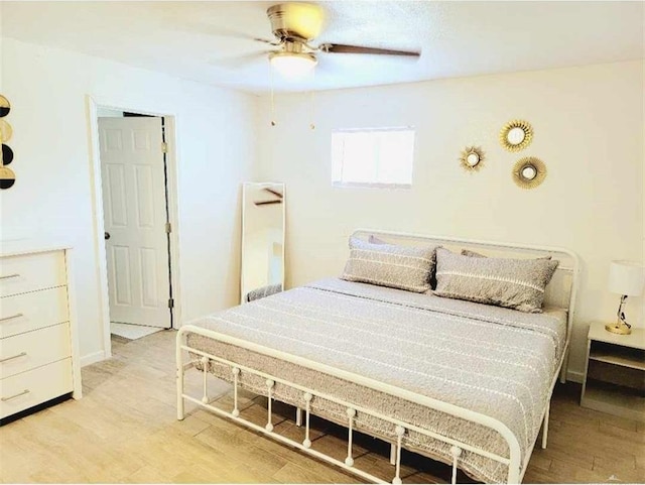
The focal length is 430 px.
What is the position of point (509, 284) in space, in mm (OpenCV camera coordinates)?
(1264, 286, 2922)

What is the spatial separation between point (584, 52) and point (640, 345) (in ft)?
6.06

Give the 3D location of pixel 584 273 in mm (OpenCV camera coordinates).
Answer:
(1892, 226, 3127)

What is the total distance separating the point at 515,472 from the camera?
1.50 m

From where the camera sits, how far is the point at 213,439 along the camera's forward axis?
2.40m

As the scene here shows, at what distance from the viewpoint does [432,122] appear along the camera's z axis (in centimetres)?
360

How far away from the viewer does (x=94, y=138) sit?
3168 mm

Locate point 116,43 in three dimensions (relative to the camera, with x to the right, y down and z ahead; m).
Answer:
(-1.32, -1.27, 2.76)

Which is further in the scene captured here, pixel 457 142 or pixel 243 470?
pixel 457 142

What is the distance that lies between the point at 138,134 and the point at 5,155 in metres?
1.29

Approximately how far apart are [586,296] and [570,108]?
53.3 inches

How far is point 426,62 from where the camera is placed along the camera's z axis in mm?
2982

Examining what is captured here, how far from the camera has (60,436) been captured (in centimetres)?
241

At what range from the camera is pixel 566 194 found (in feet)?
10.3

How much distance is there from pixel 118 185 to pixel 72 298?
1.65 m

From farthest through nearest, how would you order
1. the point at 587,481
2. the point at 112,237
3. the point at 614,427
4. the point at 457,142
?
the point at 112,237, the point at 457,142, the point at 614,427, the point at 587,481

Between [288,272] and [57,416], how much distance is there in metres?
2.44

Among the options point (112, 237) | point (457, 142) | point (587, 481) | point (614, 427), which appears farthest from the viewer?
point (112, 237)

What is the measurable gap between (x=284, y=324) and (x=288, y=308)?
0.31 metres

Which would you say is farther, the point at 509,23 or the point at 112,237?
the point at 112,237

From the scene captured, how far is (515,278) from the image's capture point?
2.93 metres

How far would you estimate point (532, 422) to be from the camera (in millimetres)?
1800
